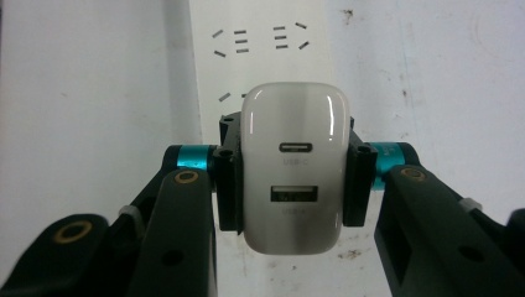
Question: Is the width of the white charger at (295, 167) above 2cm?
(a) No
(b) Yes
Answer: (b)

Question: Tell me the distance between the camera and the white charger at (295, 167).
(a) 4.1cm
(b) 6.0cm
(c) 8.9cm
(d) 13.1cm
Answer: (c)

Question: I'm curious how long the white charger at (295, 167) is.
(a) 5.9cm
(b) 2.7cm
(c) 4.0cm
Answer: (a)

